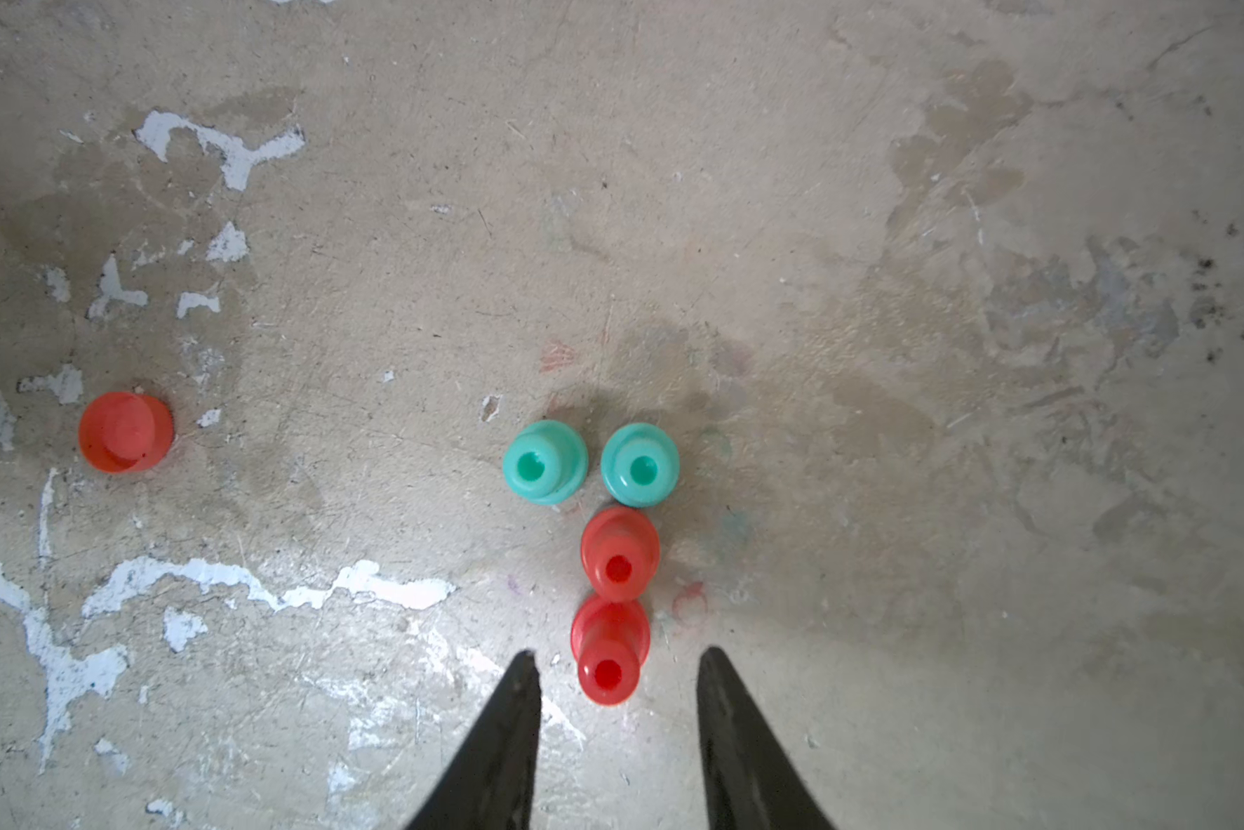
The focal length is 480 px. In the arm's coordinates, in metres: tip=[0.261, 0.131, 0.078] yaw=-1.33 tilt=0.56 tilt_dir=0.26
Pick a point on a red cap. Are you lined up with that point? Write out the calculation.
Red cap: at (124, 421)
Spot straight below the gripper: (619, 599)
Offset right in the picture: about -0.173 m
Offset up in the picture: about 0.051 m
Picture right, in the arm's axes = (cos(yaw), sin(yaw)) = (cos(-1.33), sin(-1.33)) = (0.238, -0.971)
Picture up, in the arm's axes = (-sin(yaw), cos(yaw)) = (0.971, 0.238)
Move = offset right * picture right + offset up * picture up = -0.173 * (0.238, -0.971) + 0.051 * (0.971, 0.238) = (0.008, 0.180) m
Goal = tip + move = (0.261, 0.131) + (0.008, 0.180) = (0.269, 0.311) m
Length of the move = sqrt(0.008^2 + 0.180^2) = 0.180 m
Lined up (within 0.02 m)? 0.180 >= 0.02, so no
